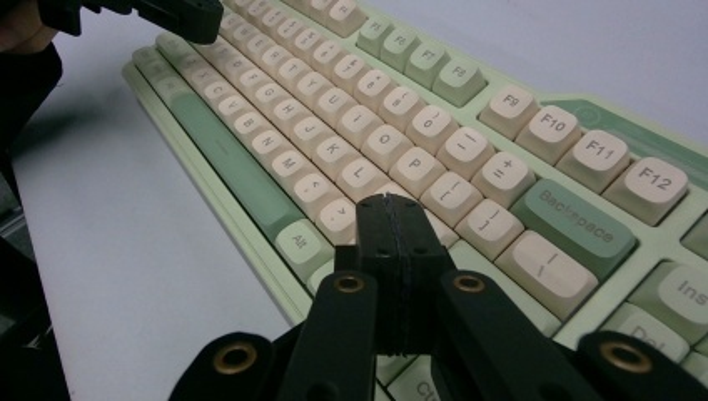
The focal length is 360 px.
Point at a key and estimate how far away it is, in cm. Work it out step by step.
Pixel: (368, 142)
Opposite edges: (372, 159), (399, 132)
Size in pixels = √((399 − 372)² + (159 − 132)²) = 38 px
Real size ≈ 1.7 cm
Depth = focal length × real size ÷ size in pixels = 360 × 1.7 ÷ 38 = 16.1 cm
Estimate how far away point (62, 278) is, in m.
0.19
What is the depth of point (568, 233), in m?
0.12
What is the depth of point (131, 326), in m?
0.17
